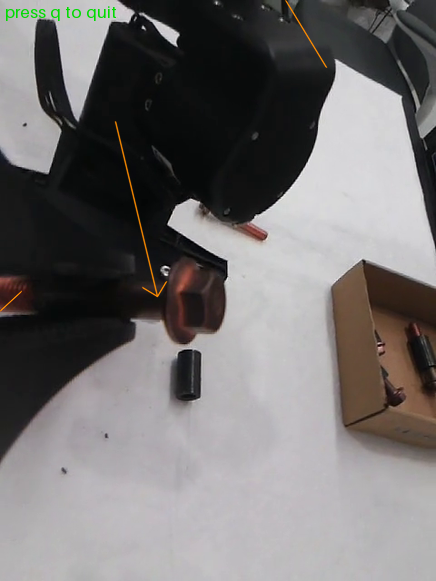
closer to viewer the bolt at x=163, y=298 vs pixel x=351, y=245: bolt at x=163, y=298
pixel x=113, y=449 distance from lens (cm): 28.2
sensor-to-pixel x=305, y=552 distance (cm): 30.4
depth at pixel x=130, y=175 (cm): 20.7
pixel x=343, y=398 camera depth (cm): 37.8
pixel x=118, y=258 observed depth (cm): 9.9
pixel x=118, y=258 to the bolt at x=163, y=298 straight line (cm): 1.6
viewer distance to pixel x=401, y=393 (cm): 38.6
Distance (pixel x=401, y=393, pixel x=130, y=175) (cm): 29.7
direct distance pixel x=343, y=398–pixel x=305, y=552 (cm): 12.2
